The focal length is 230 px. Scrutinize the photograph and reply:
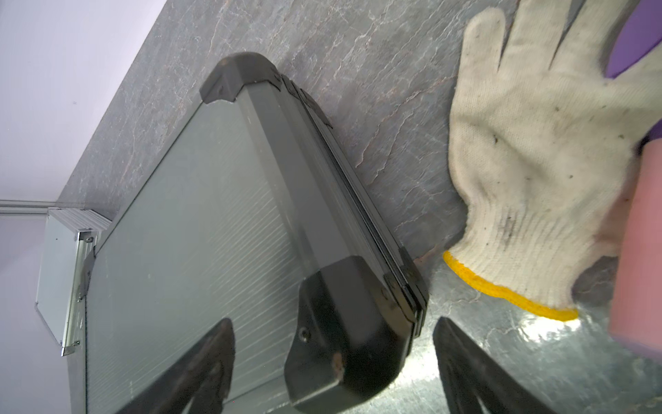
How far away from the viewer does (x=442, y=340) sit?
86 mm

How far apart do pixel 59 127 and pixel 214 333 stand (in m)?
0.77

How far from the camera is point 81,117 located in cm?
53.3

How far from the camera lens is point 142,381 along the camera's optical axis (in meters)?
0.17

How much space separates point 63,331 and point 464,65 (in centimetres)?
66.6

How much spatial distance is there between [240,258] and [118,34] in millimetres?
580

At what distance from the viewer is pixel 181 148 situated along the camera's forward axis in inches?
6.98

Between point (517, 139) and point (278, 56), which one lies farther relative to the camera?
point (278, 56)

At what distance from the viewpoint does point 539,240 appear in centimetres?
14.2

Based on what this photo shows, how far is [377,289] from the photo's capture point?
0.10m

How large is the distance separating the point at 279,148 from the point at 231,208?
0.152ft

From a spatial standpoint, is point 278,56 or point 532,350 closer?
point 532,350

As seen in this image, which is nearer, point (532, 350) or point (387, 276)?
point (387, 276)

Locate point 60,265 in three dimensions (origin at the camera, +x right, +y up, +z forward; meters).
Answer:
(-0.483, -0.107, 0.410)

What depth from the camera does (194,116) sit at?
172 millimetres

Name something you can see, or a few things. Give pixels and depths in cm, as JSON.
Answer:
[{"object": "white work glove", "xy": [537, 161], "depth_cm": 14.9}, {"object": "silver case", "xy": [60, 279], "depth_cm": 40.3}]

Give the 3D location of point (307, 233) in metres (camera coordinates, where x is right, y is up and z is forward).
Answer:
(-0.012, -0.014, 0.110)

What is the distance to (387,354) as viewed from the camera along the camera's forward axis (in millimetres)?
97
